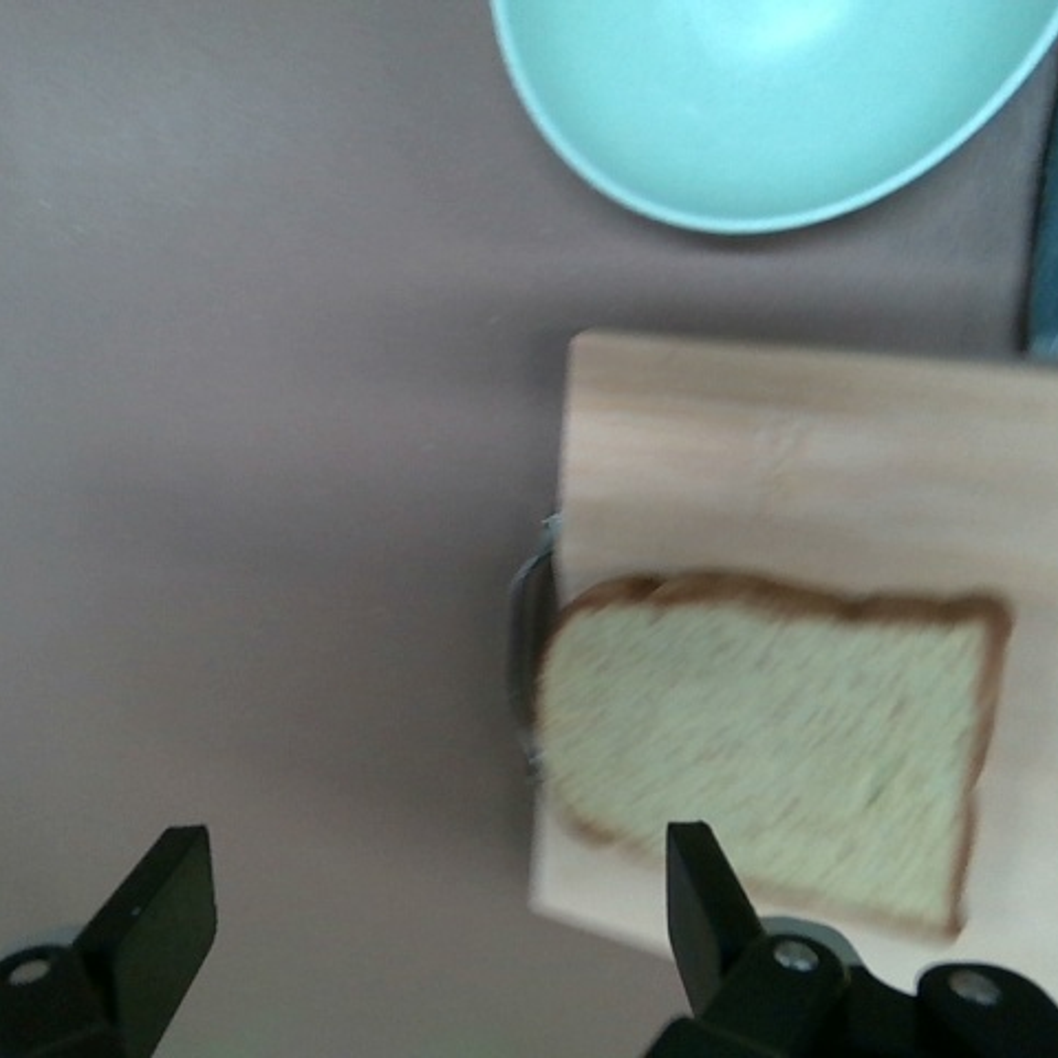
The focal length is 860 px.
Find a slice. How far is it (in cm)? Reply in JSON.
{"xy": [807, 721], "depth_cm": 27.1}
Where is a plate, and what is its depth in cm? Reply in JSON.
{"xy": [719, 115], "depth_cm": 23.5}
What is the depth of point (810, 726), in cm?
27.1
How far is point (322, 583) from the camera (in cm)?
36.0
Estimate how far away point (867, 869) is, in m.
0.280
